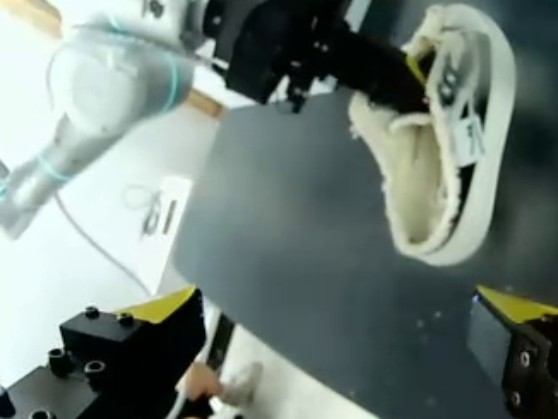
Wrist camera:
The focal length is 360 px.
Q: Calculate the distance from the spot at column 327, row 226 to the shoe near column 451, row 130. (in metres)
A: about 0.214m
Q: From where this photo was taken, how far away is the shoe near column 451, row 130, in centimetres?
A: about 23.2cm
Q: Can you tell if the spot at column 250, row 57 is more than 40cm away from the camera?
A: no
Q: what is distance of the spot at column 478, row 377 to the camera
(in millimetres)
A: about 224mm
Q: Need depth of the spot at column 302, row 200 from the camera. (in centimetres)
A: about 47.7cm
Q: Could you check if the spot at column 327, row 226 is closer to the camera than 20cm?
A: no
